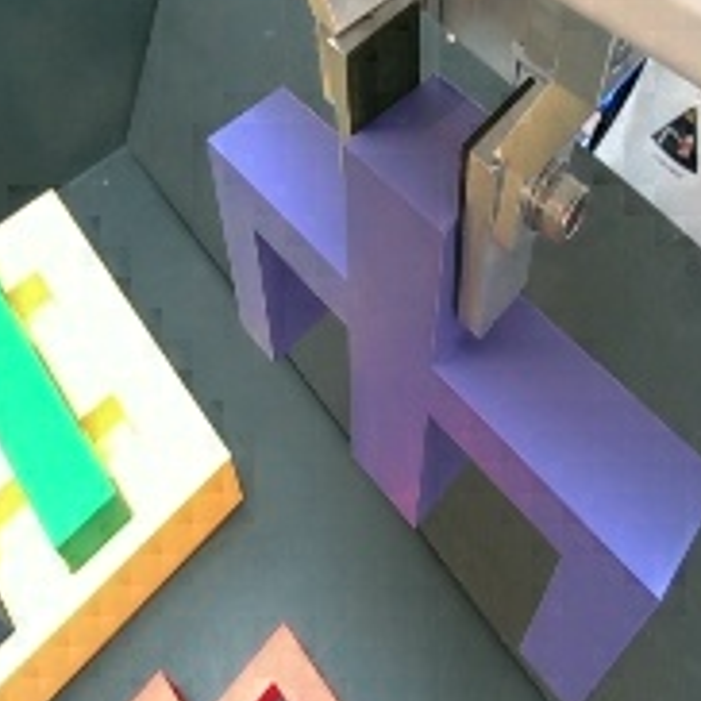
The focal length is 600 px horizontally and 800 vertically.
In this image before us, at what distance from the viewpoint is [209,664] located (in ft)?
1.222

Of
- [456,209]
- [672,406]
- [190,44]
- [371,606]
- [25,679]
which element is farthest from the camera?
[190,44]

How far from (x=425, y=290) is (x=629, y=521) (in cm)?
6.1

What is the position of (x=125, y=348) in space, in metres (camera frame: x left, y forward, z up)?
(0.148, 0.410, 0.001)

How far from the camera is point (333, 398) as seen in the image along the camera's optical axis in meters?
0.435

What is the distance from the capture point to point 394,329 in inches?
6.14

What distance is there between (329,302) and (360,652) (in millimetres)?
249

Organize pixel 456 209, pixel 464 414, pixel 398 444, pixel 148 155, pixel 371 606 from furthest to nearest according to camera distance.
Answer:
pixel 148 155 → pixel 371 606 → pixel 398 444 → pixel 464 414 → pixel 456 209

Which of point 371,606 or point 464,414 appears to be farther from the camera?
point 371,606

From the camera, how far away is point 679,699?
30.7 centimetres

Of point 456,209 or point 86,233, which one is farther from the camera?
point 86,233

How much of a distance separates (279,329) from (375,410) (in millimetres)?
59

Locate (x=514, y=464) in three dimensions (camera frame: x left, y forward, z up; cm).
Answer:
(-4.0, 14.2, -2.1)

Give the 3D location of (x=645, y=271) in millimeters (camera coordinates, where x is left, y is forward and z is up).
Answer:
(-158, 311, 32)

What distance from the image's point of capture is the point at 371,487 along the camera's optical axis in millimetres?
421

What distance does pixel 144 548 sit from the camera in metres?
0.356

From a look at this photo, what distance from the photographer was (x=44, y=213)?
46.2 centimetres

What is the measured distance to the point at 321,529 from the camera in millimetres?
408

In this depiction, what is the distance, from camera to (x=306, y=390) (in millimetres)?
455

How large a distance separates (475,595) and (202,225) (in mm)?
310

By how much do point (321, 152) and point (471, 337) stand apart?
0.227ft

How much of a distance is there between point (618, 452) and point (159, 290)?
0.424 meters

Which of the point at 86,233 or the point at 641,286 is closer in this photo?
the point at 641,286
